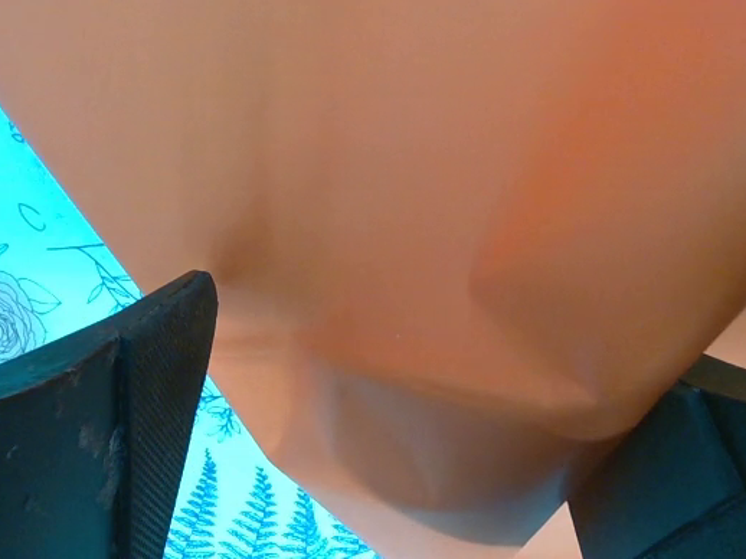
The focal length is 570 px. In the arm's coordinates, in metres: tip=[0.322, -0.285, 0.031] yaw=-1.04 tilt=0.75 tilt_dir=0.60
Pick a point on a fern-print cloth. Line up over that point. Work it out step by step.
Fern-print cloth: at (10, 271)
Where the gripper would land: (368, 278)
Gap right in the picture ≈ -0.118 m
Gap up in the picture ≈ -0.004 m
Picture right, in the arm's axes = (cos(yaw), sin(yaw)) = (cos(-1.04), sin(-1.04)) = (0.506, -0.862)
Picture up, in the arm's axes = (-sin(yaw), cos(yaw)) = (0.862, 0.506)
Move = gap right × picture right + gap up × picture up = -0.118 × (0.506, -0.862) + (-0.004) × (0.862, 0.506) = (-0.063, 0.100) m
Target = tip + move = (0.322, -0.285) + (-0.063, 0.100) = (0.259, -0.185) m
Distance to move = √((-0.063)² + 0.100²) = 0.118 m
Lined up to begin with (within 0.02 m)? 0.118 ≥ 0.02, so no
